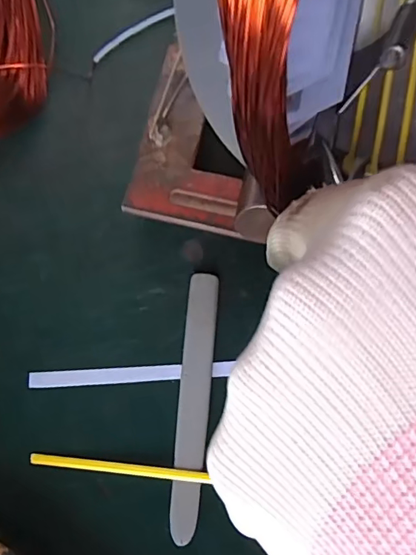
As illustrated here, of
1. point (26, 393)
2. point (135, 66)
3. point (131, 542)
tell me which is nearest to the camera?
point (131, 542)

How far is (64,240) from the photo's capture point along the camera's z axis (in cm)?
26.1

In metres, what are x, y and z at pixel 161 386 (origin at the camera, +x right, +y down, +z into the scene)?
(-0.023, 0.053, 0.224)

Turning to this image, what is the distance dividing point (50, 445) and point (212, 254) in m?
0.127

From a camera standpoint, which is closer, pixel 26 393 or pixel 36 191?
pixel 26 393

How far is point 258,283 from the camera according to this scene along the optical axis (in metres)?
0.256

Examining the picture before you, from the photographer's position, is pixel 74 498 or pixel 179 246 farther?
pixel 179 246

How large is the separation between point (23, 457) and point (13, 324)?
6.9 cm

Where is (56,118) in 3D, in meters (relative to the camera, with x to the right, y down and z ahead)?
(-0.089, -0.086, 0.299)

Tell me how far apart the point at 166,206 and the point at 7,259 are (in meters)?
0.089

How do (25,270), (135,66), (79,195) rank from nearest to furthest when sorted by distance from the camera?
1. (25,270)
2. (79,195)
3. (135,66)

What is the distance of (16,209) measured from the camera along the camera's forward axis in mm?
266

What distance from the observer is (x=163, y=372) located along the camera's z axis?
22.8 cm

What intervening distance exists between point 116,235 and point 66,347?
0.224 feet

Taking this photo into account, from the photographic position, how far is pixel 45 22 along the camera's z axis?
13.44 inches

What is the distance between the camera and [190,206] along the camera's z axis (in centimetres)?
23.9

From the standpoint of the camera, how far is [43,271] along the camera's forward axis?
0.822ft

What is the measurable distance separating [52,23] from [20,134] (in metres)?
0.091

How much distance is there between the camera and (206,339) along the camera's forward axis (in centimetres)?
23.8

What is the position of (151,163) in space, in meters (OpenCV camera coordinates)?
(-0.029, -0.050, 0.251)

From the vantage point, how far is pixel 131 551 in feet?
0.613

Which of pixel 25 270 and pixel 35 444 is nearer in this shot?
pixel 35 444

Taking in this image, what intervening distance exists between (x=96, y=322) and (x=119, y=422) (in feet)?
0.178
